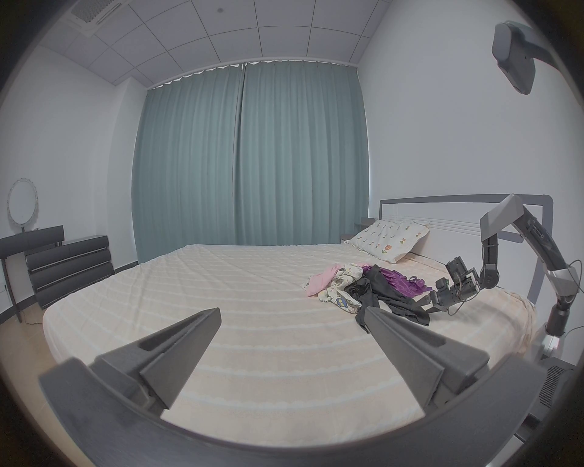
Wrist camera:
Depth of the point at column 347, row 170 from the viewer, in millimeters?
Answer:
Looks like 1791 mm.
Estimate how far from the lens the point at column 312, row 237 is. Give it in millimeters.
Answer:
Estimated at 1880 mm.
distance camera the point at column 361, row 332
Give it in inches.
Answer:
It's 15.1 in away.
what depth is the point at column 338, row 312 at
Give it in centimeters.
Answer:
It's 49.4 cm away.
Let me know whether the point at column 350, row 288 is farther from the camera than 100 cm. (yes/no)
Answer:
no
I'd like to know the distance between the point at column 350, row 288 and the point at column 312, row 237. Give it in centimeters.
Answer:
Close to 132.4 cm.
